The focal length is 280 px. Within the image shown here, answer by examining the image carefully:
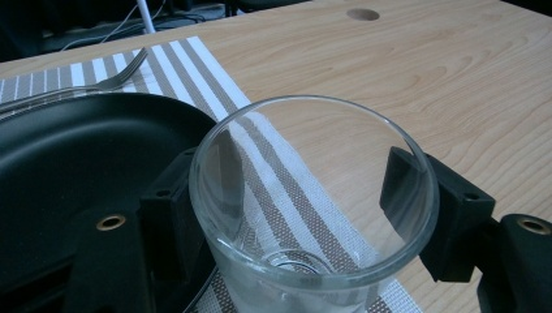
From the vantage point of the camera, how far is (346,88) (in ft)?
0.958

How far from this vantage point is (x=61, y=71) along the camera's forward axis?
1.032 feet

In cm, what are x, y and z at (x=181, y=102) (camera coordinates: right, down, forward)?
(-7.6, -4.4, 22.7)

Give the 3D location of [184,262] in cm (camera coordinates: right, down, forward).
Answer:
(-2.5, 2.8, 7.6)

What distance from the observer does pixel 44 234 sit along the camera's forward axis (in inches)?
6.98

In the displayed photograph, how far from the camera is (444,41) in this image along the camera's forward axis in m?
0.365

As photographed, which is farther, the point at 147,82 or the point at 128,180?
the point at 147,82

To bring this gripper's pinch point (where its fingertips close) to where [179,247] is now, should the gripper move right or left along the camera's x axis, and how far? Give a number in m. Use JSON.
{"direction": "left", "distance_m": 0.035}

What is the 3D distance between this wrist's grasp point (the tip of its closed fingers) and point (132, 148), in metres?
0.162

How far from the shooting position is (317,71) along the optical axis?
0.313m

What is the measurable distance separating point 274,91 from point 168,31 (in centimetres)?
19.8

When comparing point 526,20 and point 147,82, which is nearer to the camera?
point 147,82

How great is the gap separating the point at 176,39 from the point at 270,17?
0.139 metres

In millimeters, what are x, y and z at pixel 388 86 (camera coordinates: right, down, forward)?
(117, -73, 293)

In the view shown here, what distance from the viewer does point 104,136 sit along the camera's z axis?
8.85 inches

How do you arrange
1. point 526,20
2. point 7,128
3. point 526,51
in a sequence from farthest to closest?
point 526,20 > point 526,51 > point 7,128

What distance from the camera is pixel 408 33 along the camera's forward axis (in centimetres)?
38.0

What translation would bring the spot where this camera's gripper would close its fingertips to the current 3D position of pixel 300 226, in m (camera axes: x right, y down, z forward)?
(0.004, 0.032, 0.048)

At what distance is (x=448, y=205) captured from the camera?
74 millimetres

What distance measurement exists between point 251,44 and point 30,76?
24.8cm

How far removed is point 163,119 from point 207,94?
0.215 feet

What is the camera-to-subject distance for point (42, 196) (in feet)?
0.632

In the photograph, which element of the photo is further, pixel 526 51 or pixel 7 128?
pixel 526 51

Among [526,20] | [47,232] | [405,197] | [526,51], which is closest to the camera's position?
[405,197]

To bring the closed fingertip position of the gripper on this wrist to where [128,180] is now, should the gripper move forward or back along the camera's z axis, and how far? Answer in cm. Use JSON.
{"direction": "forward", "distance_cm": 8.9}

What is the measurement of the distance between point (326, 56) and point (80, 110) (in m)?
0.257

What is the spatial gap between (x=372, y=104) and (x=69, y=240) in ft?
0.866
